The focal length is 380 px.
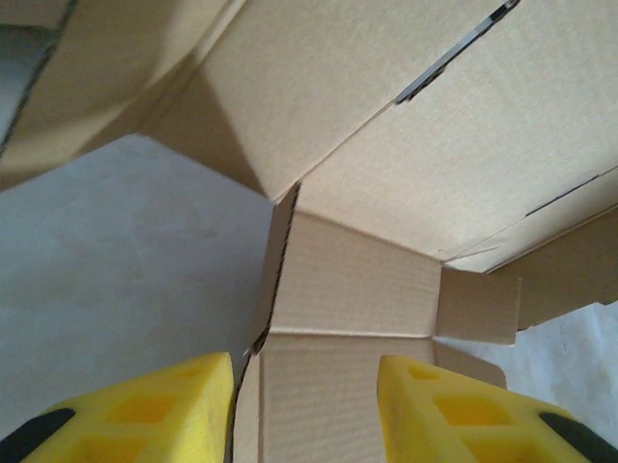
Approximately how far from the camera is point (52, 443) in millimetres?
56

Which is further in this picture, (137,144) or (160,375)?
(137,144)

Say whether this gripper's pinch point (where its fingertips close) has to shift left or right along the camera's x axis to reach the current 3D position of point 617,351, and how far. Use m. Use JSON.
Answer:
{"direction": "right", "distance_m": 0.313}

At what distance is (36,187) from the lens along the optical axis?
146mm

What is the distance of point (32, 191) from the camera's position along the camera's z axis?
0.475ft

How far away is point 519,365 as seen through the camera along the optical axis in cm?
28.2

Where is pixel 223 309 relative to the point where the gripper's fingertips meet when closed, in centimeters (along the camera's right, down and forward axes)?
(-3.7, 0.0, 7.9)

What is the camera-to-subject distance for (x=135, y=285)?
0.510ft

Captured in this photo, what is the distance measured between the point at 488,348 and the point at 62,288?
0.262 meters

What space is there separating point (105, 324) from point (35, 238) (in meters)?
0.041

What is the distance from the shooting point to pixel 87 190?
15.5 cm

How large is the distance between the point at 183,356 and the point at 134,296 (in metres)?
0.032

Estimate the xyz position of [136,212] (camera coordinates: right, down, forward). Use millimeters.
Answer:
(-72, -10, 164)

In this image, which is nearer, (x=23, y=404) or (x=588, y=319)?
(x=23, y=404)

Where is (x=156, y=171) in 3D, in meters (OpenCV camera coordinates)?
(-0.067, -0.029, 0.173)

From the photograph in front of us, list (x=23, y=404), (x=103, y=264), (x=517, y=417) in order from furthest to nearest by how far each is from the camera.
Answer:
(x=103, y=264), (x=23, y=404), (x=517, y=417)

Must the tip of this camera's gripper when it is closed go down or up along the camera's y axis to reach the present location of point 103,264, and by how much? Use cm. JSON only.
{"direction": "up", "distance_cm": 2.2}

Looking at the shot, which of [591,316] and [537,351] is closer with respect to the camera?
[537,351]

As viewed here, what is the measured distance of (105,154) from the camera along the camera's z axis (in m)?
0.163

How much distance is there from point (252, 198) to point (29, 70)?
0.356 ft

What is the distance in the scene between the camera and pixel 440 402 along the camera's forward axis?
0.232 feet

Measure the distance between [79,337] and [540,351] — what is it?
0.323 metres

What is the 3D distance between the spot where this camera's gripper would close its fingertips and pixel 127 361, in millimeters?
88

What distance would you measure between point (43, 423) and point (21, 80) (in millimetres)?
151

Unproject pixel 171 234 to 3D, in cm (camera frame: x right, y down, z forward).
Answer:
(-5.8, 0.0, 16.9)

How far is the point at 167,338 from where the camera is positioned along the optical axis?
0.513 ft

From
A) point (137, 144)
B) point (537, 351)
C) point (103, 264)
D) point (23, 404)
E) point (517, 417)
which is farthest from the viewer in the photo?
point (537, 351)
